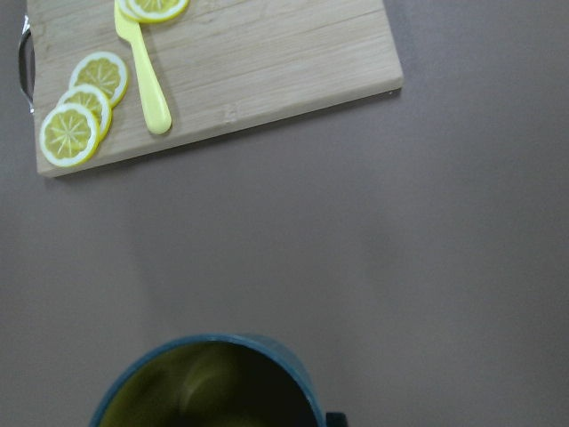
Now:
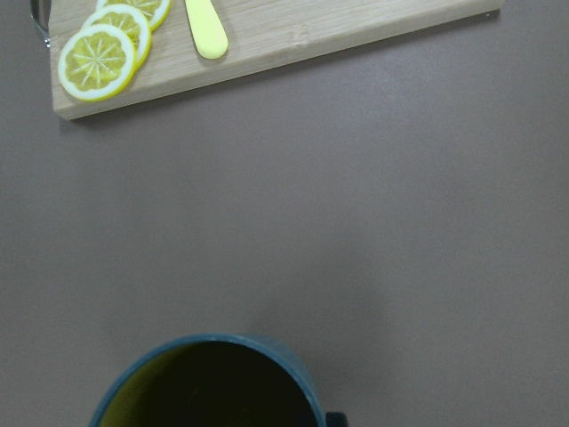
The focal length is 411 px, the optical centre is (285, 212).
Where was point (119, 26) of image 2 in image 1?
[86, 104]
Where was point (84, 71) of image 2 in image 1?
[60, 142]
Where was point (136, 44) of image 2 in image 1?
[99, 120]
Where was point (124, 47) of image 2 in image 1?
[90, 123]
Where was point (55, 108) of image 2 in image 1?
[39, 171]
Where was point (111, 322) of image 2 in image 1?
[84, 343]
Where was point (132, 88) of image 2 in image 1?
[97, 156]
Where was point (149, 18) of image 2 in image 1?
[110, 96]
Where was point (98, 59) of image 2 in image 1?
[69, 132]
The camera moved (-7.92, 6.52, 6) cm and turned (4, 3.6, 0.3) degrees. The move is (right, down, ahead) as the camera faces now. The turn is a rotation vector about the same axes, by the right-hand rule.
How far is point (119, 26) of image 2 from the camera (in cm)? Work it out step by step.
In image 1: (86, 104)
Lens distortion: small
Corrected for the turn = (86, 104) rotated by (-4, -3.6, -0.3) degrees = (56, 132)
Parallax in y = 132 - 26 = 106 px
Pixels from centre = 132 - 212 = -80 px
Depth = (focal length * move down - pixels from centre * move ahead) / parallax = (411 * 6.52 - (-80) * 6) / 106 = (2679.72 - (-480)) / 106 = 3159.72 / 106 = 29.8 cm
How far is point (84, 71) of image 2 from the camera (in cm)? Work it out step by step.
In image 1: (60, 142)
Lens distortion: small
Corrected for the turn = (60, 142) rotated by (-4, -3.6, -0.3) degrees = (27, 170)
Parallax in y = 170 - 71 = 99 px
Pixels from centre = 170 - 212 = -42 px
Depth = (focal length * move down - pixels from centre * move ahead) / parallax = (411 * 6.52 - (-42) * 6) / 99 = (2679.72 - (-252)) / 99 = 2931.72 / 99 = 29.6 cm
